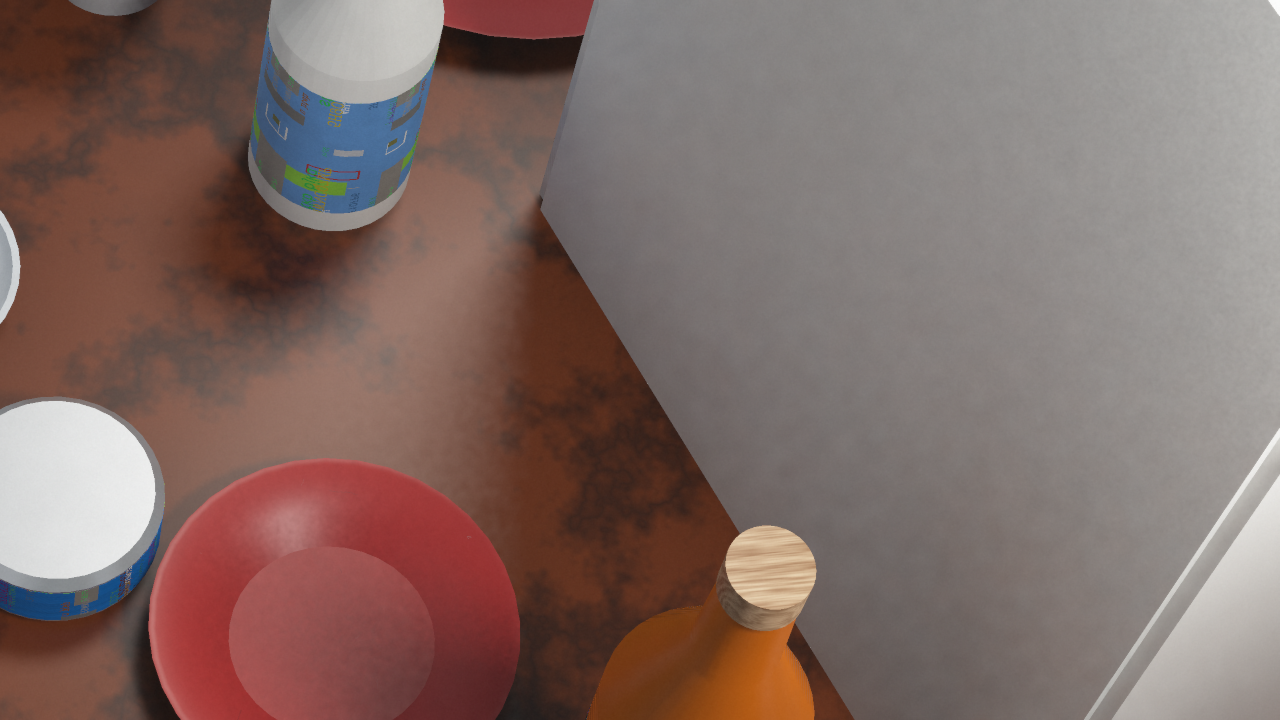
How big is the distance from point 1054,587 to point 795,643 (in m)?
0.24

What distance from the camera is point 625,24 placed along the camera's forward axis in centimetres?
155.1

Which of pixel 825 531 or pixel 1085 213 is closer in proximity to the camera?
pixel 1085 213

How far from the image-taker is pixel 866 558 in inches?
60.89

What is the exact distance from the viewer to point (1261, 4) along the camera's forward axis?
114.9 centimetres

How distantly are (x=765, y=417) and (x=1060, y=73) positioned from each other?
343 millimetres

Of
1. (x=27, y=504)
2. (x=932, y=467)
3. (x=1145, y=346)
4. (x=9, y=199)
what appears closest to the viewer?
(x=1145, y=346)

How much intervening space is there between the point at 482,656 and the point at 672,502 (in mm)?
113

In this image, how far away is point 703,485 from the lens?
165.8 cm

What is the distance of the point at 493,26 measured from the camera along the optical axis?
1721 millimetres

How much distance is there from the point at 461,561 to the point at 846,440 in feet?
0.59

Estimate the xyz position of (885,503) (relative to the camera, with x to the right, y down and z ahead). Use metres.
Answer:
(0.092, 0.054, 1.511)

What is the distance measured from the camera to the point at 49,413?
5.201 feet

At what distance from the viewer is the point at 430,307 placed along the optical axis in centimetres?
167.6

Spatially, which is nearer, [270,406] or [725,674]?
[725,674]

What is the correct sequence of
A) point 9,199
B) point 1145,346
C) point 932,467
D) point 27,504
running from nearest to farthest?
point 1145,346 → point 932,467 → point 27,504 → point 9,199

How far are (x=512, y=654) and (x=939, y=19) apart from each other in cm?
37.9

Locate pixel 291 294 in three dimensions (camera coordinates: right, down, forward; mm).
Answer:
(-144, -27, 1668)

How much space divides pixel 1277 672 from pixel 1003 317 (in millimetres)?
220

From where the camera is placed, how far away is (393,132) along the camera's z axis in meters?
1.63

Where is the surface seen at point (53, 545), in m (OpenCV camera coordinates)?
(-0.227, 0.072, 1.559)

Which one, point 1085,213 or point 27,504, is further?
point 27,504

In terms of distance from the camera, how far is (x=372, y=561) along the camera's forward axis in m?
1.61
